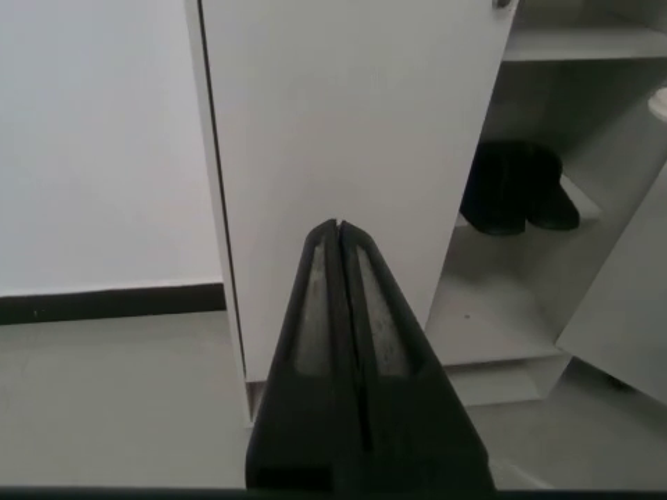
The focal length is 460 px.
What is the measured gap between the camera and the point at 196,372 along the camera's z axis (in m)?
0.848

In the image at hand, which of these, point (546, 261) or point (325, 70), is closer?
point (325, 70)

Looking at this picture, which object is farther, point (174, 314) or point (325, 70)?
point (174, 314)

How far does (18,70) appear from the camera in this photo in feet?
1.999

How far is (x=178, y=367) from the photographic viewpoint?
852 millimetres

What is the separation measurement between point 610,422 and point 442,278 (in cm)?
39.9

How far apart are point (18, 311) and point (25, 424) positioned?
0.231 m

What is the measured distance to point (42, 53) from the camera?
60.2 centimetres

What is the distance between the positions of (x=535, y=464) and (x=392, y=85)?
69.6cm

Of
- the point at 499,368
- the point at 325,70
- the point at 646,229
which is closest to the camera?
the point at 325,70

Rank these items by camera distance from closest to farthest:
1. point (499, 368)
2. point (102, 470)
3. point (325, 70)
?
point (325, 70)
point (102, 470)
point (499, 368)

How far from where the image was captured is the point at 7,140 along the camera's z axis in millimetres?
666

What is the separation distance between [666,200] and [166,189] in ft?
2.334

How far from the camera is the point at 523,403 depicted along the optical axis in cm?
86.8

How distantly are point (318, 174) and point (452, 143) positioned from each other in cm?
13.7

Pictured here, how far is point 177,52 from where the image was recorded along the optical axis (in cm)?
63.3

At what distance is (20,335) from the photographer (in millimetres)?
872

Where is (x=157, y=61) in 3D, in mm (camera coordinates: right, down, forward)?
(-252, -270, 636)

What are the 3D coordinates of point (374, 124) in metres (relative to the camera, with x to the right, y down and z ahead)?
(0.037, -0.118, 0.432)

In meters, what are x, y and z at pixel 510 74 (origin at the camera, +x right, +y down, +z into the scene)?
(0.281, -0.281, 0.749)

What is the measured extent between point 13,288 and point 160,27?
1.921 feet

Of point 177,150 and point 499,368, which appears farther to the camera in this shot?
point 499,368

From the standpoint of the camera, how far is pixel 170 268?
0.875 meters
